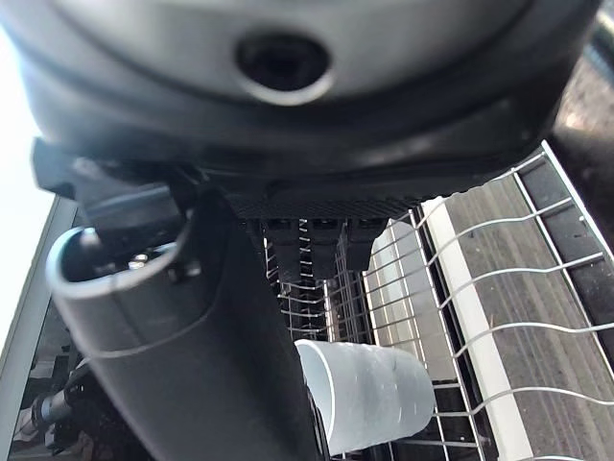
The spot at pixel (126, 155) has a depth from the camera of 2.0 inches.
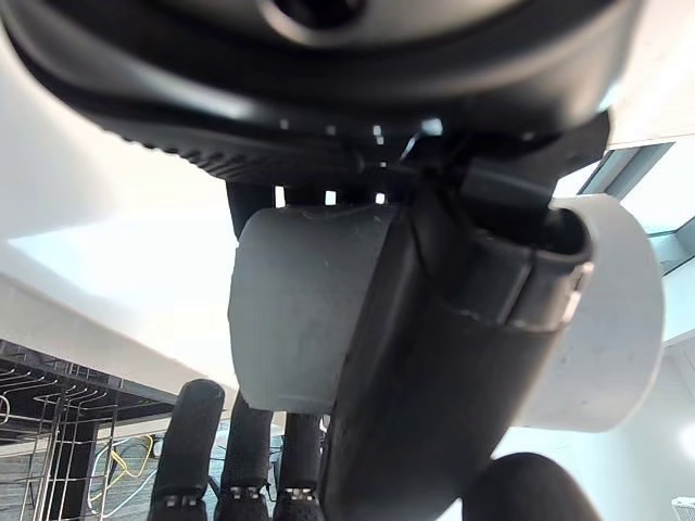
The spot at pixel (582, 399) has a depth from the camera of 3.1 inches.
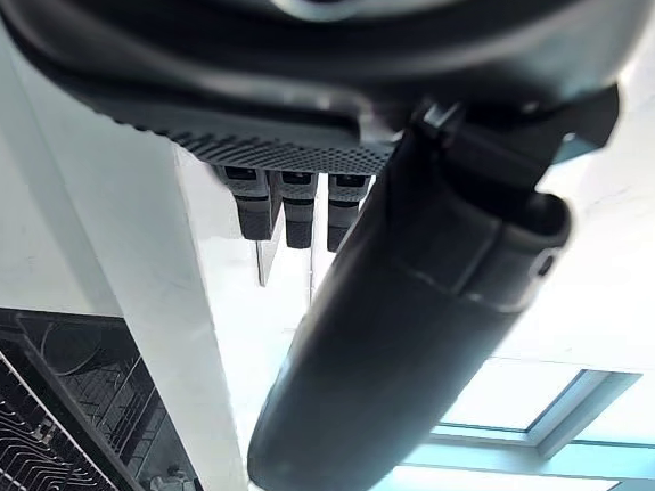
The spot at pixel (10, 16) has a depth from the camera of 1.8 inches.
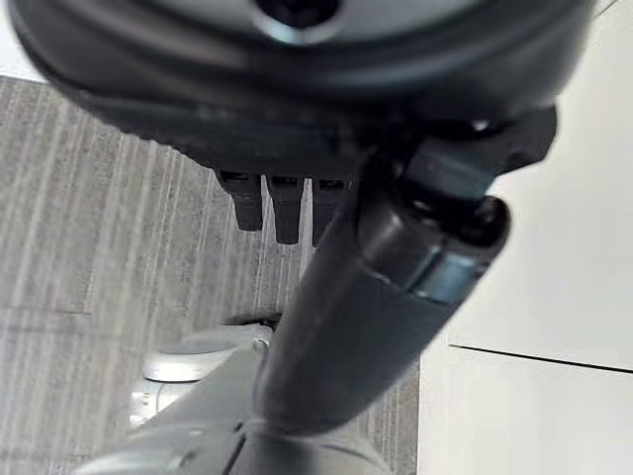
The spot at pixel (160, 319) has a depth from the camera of 20.1 inches.
